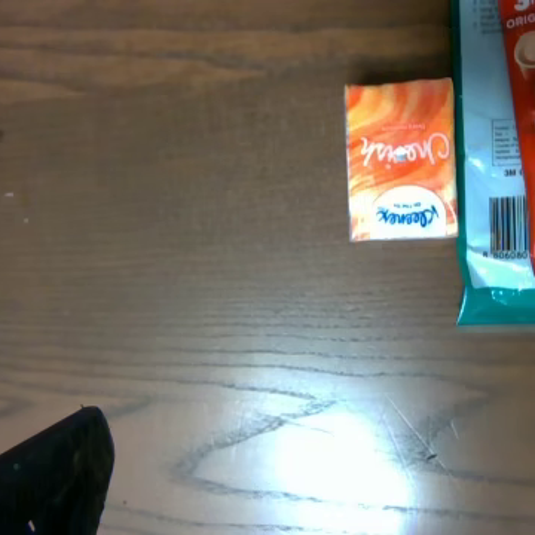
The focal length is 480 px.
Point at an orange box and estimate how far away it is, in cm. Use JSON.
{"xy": [400, 113], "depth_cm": 22.2}
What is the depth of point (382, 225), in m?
0.229
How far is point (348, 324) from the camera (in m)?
0.267
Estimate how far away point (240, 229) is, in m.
0.268
